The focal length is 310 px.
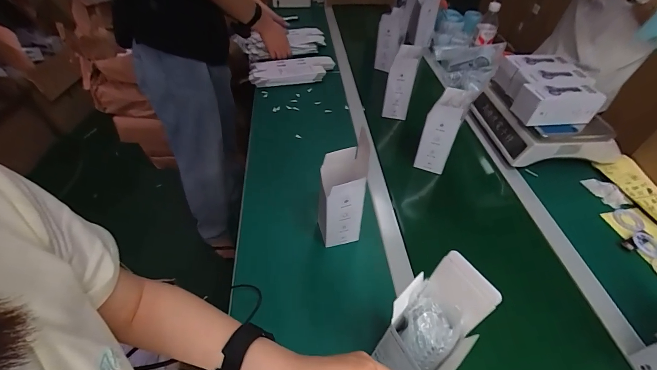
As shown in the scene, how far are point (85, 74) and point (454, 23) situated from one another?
5.446 ft

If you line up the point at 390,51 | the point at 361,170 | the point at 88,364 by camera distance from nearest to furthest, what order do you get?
the point at 88,364 < the point at 361,170 < the point at 390,51

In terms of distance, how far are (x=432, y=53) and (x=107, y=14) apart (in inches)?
58.55

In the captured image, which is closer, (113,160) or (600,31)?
(600,31)

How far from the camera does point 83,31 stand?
1.410 m

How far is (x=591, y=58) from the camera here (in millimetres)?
884

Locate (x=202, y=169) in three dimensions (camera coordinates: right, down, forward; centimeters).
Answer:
(-46.6, -5.7, 114.9)

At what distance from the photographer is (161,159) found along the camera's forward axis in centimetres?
166.3

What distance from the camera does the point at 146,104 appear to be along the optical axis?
4.292 ft

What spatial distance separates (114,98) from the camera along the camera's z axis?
1.319 metres

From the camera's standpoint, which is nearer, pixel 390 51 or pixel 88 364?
pixel 88 364

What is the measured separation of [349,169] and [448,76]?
2.521 feet

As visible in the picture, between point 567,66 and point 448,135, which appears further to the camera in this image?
point 567,66

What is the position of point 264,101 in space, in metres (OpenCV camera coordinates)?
(-0.207, -0.269, 1.002)

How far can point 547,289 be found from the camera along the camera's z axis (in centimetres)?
61.7

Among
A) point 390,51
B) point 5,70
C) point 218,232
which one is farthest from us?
point 5,70

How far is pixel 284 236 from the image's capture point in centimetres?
97.2

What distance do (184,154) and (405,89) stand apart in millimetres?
790

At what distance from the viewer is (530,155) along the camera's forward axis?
741 mm

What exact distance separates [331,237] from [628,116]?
110.5cm

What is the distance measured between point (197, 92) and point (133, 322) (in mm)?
772

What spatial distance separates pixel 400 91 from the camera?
0.871 meters

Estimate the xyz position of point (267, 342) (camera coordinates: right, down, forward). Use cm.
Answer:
(-6.3, 16.3, 32.1)
